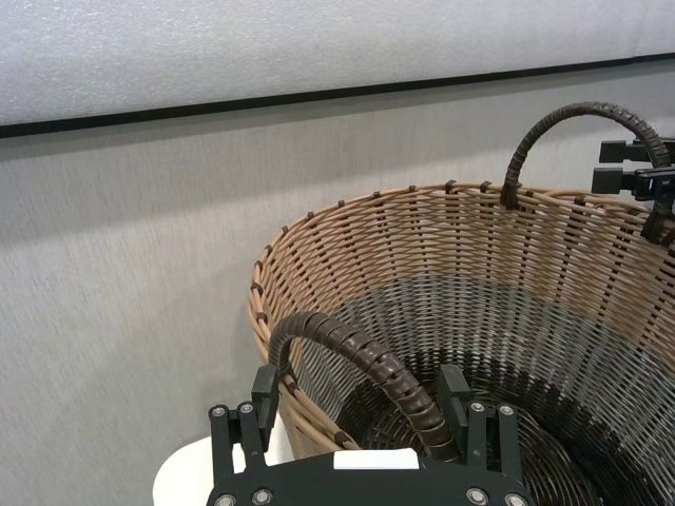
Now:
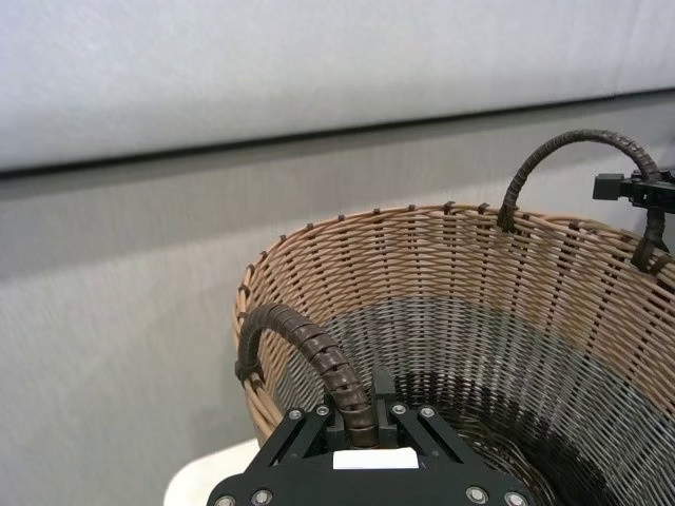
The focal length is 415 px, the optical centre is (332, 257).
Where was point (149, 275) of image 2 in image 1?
[139, 245]
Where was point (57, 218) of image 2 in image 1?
[38, 183]
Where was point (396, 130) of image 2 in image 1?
[399, 92]
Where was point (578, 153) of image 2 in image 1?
[591, 121]
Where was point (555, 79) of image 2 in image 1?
[570, 39]
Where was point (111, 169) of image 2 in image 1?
[94, 130]
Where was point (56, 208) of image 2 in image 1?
[36, 172]
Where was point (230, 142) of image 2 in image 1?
[222, 102]
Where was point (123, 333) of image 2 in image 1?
[114, 306]
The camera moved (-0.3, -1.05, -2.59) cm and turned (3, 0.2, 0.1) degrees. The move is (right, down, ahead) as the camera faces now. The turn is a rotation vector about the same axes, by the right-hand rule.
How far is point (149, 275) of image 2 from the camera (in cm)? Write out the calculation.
In image 1: (139, 245)
Lens distortion: small
With the camera's turn undone = (139, 245) rotated by (-3, -0.2, -0.1) degrees = (137, 267)
Shift in x = 137 - 149 = -12 px
Pixels from centre = 137 - 332 = -195 px
Depth = (focal length * move right - pixels from centre * move ahead) / shift = (415 * (-0.3) - (-195) * (-2.59)) / (-12) = (-124.5 - 505.05) / (-12) = -629.55 / (-12) = 52.5 cm
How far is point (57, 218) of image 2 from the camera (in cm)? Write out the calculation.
In image 1: (38, 183)
Lens distortion: small
With the camera's turn undone = (38, 183) rotated by (-3, -0.2, -0.1) degrees = (38, 206)
Shift in x = 38 - 57 = -19 px
Pixels from centre = 38 - 332 = -294 px
Depth = (focal length * move right - pixels from centre * move ahead) / shift = (415 * (-0.3) - (-294) * (-2.59)) / (-19) = (-124.5 - 761.46) / (-19) = -885.96 / (-19) = 46.6 cm
